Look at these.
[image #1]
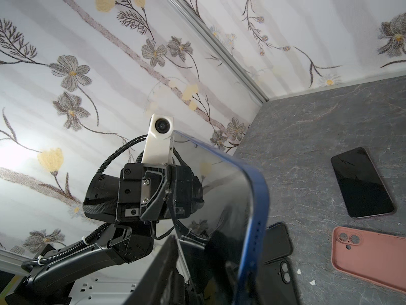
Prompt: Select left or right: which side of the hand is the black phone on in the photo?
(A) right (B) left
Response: A

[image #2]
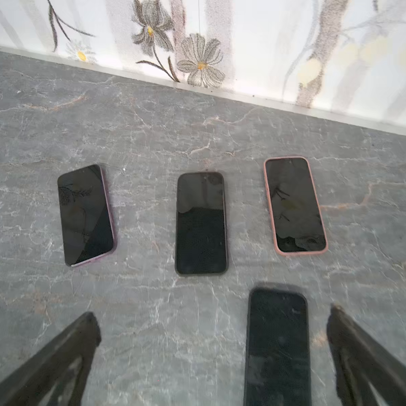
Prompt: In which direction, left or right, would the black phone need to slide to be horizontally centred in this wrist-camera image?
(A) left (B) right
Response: A

